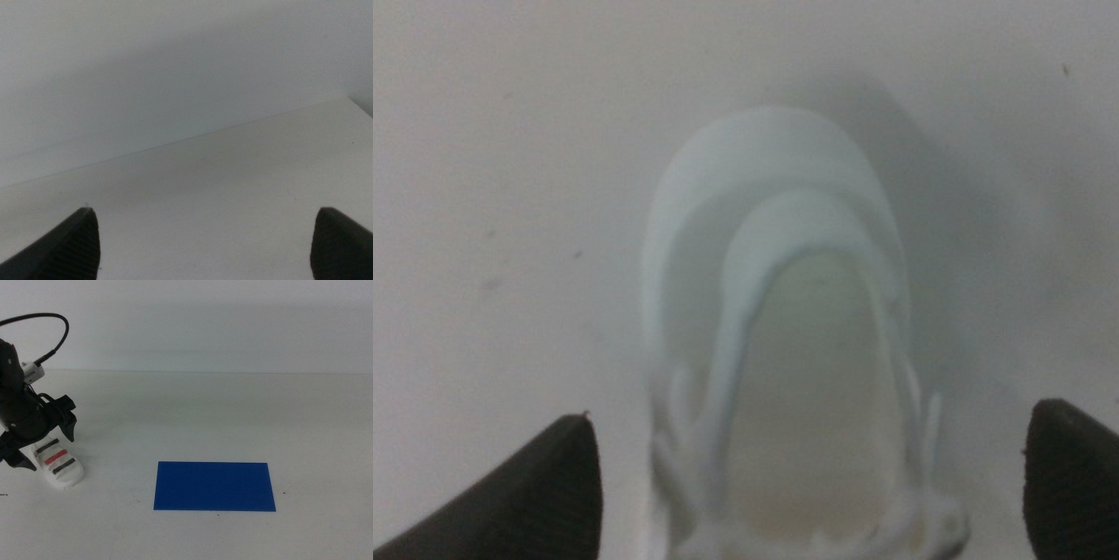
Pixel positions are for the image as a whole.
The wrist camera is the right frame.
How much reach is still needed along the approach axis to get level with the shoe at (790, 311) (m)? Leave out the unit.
0.023

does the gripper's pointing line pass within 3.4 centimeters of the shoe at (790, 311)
yep

